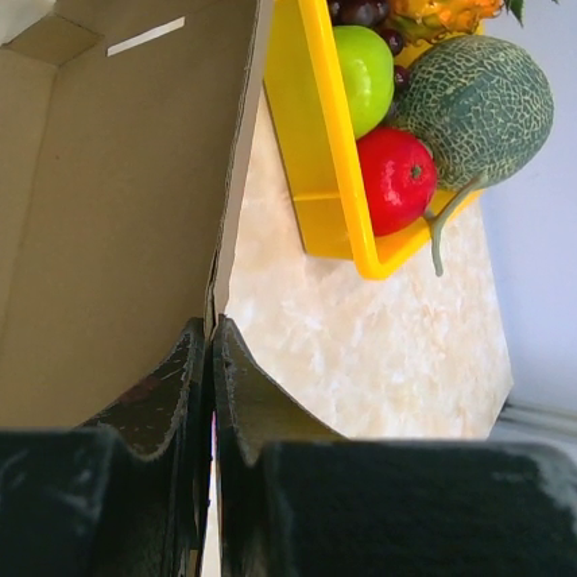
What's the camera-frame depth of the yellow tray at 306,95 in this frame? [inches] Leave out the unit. 12.8
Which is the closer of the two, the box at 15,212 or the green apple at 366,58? box
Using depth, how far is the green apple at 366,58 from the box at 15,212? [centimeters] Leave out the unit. 22.4
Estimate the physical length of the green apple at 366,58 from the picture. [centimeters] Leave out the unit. 6.2
